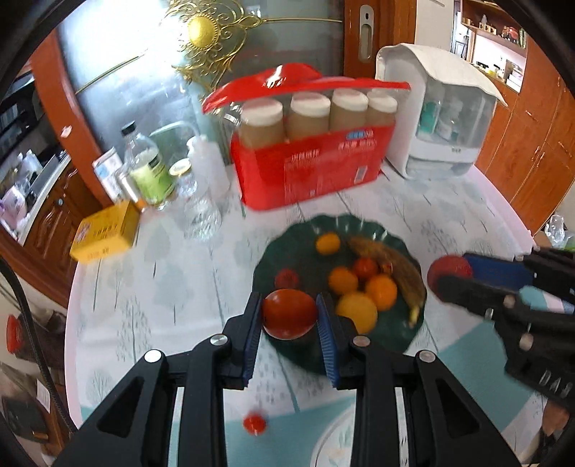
Operator: What's the range from the camera to the dark green plate located at column 288, row 248? Report lengths in cm. A rough figure will do. Answer in a sentence.
Robot: It's about 33 cm away.
Operator: depth check: the point at column 178, row 96 vs the red tomato located at column 289, row 314, which is farther
Answer in a sentence.
Robot: The point at column 178, row 96 is farther.
Operator: Checking: how far is the point at column 284, row 408 from my camera right now? Report lengths in cm. A rough figure will do. Tell me briefly.
Robot: Somewhere near 22 cm.
Operator: Not the pixel distance, the real one: how far is the red tomato located at column 289, row 314 from the dark green plate located at column 288, row 248? Report lengths in cm. A rough figure will do. Tell me briefly.
Robot: Roughly 22 cm in a straight line.
